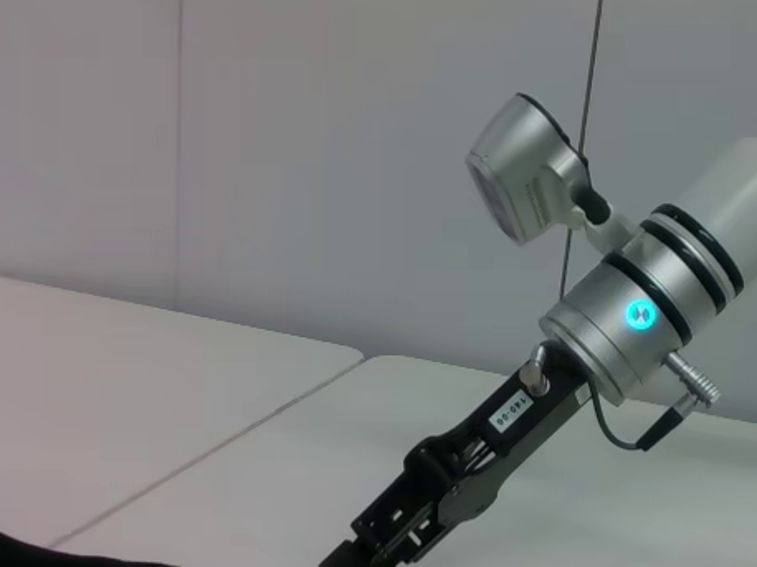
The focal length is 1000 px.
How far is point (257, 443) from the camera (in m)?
0.692
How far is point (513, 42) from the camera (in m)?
0.843
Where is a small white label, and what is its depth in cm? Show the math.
Position in the image: (514, 407)
Edges: (494, 427), (528, 395)
Size in pixels = √((528 - 494)² + (427 - 395)²) = 47 px
True size ≈ 2.2 cm
Depth = focal length × true size / size in pixels = 1000 × 2.2 / 47 = 46.8 cm
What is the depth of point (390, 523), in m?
0.472
